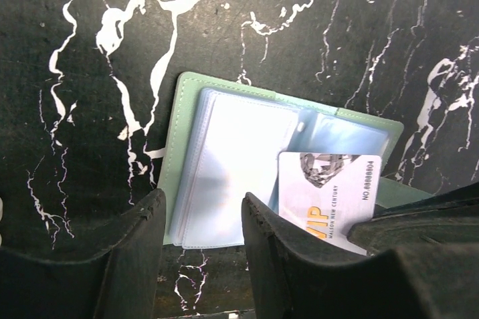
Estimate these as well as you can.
Question: Distance, please: fingertips to the pale credit card.
Answer: roughly 74 mm

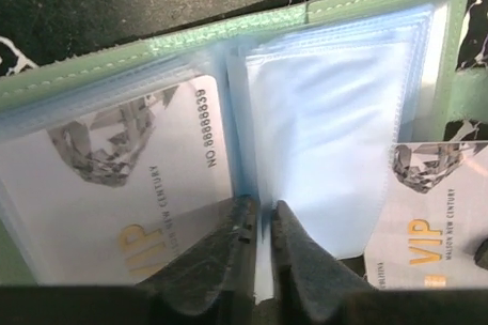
Question: Distance, please: fingertips to the pale credit card located at column 454, row 190.
Answer: roughly 66 mm

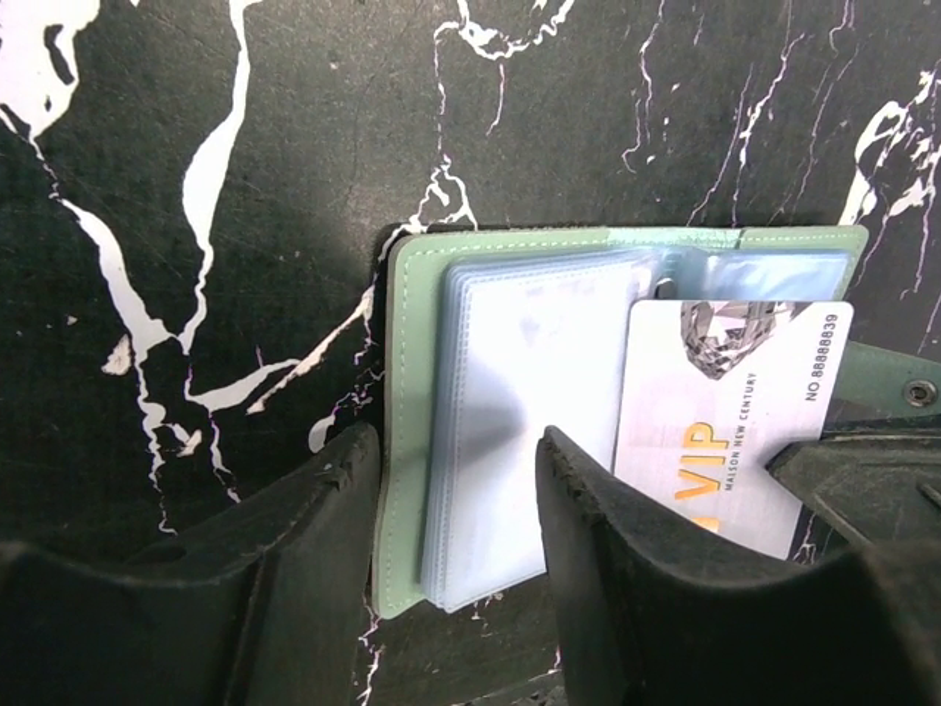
Question: Distance, please: fingertips to the pale VIP credit card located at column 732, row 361.
Answer: roughly 77 mm

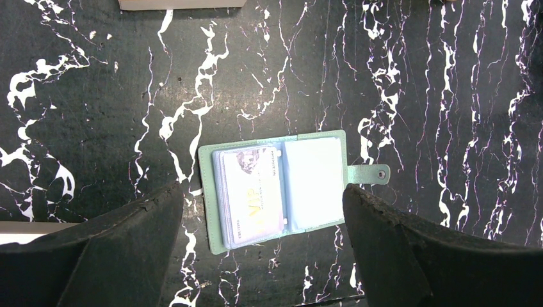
Question: Distance, please: fingertips to the pale credit card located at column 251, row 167.
Answer: roughly 112 mm

